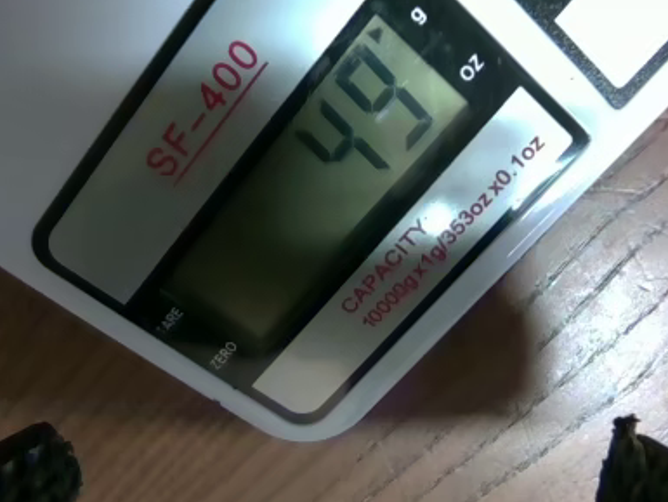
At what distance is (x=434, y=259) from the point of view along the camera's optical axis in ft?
0.299

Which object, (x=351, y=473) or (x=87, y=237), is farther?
(x=351, y=473)

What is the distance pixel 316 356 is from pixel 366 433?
3.3cm

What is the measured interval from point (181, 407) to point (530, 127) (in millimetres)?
87

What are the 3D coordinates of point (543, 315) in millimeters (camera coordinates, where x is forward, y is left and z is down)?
(111, -42, 13)

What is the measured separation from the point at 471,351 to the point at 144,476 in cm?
7.6

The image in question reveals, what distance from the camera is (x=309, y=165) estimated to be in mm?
85

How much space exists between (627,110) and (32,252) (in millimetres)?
93

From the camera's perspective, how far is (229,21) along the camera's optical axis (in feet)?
0.254

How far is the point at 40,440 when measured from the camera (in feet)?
0.293

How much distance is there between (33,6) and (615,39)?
3.19 inches

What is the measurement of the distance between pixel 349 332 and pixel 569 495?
0.069 m

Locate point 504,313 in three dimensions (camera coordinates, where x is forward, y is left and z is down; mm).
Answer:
(111, -34, 12)

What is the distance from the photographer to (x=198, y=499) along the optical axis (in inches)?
4.91

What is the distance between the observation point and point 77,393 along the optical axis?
11.8 cm

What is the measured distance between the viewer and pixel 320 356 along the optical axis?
9.6 centimetres

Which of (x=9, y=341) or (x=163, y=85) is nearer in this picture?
(x=163, y=85)

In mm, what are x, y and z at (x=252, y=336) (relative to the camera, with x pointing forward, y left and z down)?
(94, 14, 14)

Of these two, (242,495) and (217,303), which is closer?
(217,303)

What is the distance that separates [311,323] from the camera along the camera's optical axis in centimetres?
9.4

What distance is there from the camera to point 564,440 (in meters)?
0.118
